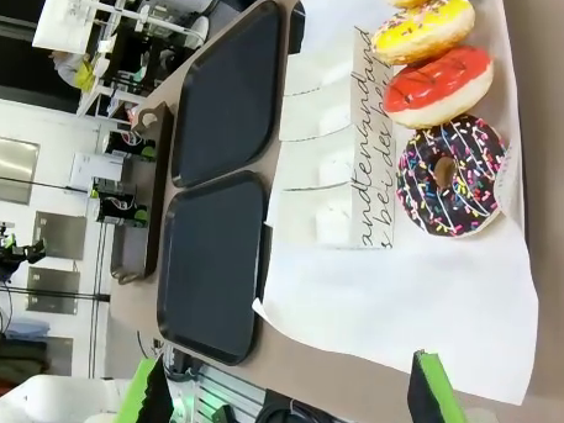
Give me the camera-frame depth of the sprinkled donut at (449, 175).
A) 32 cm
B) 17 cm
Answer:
A)
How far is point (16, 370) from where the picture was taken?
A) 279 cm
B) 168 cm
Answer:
A)
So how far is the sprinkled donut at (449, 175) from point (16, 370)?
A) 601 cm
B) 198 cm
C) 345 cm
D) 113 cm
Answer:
C)
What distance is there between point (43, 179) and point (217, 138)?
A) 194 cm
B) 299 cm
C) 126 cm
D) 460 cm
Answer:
B)
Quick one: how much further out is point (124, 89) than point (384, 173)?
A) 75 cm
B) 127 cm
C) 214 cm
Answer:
C)
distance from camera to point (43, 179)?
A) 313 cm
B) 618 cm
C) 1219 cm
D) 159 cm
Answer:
A)
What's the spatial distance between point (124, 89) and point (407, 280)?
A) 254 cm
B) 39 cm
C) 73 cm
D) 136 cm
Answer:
A)
